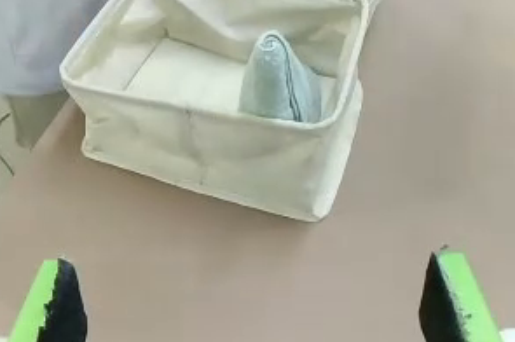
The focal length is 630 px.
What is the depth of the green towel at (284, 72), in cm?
57.0
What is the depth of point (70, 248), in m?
0.603
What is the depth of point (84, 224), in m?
0.624
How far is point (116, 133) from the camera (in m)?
0.641
